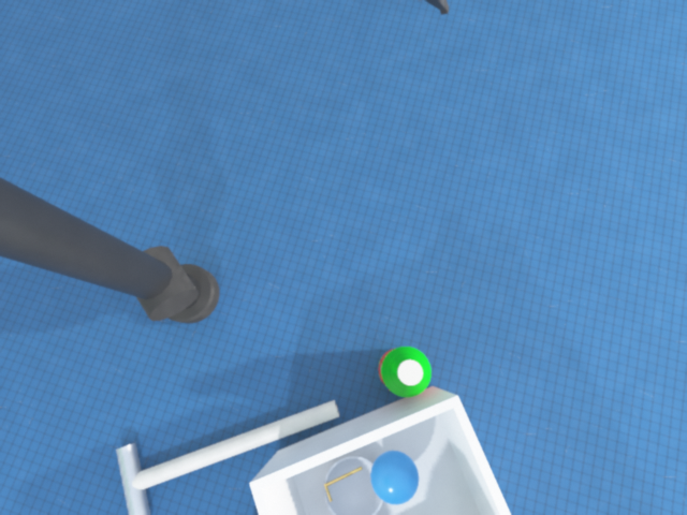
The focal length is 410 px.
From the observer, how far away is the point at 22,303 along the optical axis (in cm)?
70.5

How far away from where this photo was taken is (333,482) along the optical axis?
0.587 meters

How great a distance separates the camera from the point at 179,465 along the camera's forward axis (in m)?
0.610

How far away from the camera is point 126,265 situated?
1.472 ft

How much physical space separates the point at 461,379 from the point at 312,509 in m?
0.296

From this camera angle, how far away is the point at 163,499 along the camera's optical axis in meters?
0.623

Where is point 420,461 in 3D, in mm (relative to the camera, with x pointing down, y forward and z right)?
(308, 619, 116)

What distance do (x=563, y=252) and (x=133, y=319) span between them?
73.1 centimetres

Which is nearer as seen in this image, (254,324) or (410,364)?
(410,364)

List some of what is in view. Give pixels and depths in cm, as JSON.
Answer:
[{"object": "bowl", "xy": [351, 488], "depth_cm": 61.0}, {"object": "ball", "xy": [394, 477], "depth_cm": 53.9}, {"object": "bottle", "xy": [405, 371], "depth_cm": 50.8}, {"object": "hammer", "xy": [208, 454], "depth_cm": 61.2}]

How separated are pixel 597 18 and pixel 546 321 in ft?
1.988

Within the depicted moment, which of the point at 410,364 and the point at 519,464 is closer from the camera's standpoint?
the point at 410,364

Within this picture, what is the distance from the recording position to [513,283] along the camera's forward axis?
681 millimetres

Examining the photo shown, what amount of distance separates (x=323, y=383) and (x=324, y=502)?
0.557 feet

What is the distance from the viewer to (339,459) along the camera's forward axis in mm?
624

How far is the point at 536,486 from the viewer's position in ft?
1.995

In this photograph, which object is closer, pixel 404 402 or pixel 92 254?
pixel 92 254

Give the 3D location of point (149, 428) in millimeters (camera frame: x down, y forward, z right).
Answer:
(270, 648, -306)
